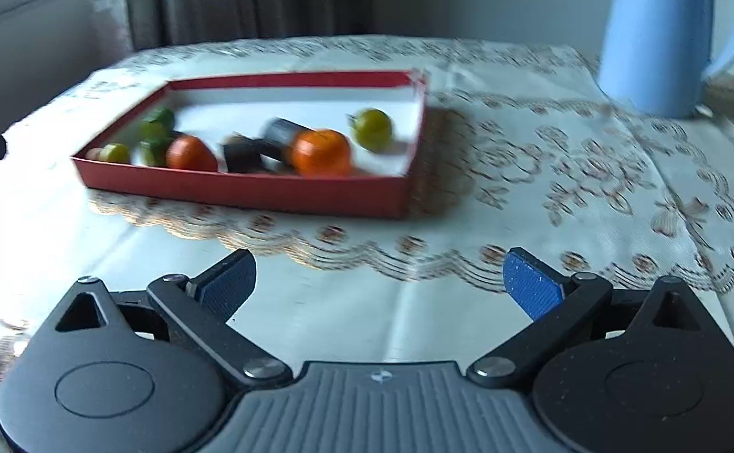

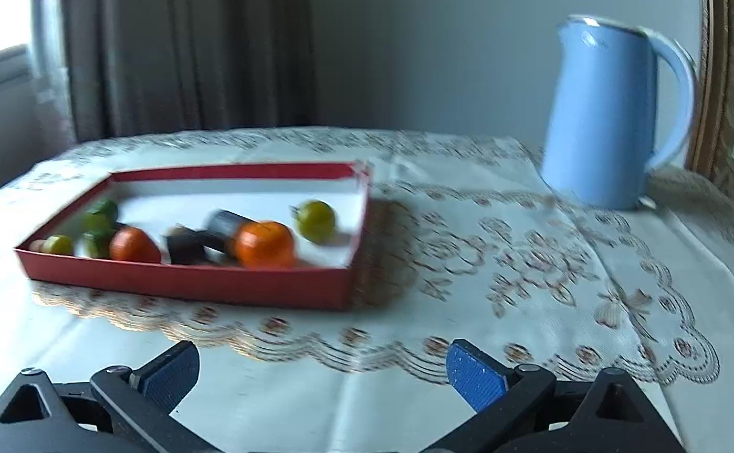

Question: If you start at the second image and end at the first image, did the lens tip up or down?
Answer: Down

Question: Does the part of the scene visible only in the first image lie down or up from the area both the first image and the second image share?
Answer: Down

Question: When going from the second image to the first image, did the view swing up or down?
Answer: Down

